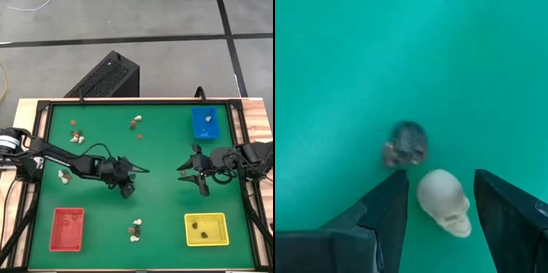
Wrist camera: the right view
- length (the white skull @ (x=444, y=202)): 1.3 inches
- the white skull @ (x=444, y=202) grip opening: 0.7 inches
- estimated 3D distance, the white skull @ (x=444, y=202) to the dark trinket @ (x=406, y=144): 1.2 inches
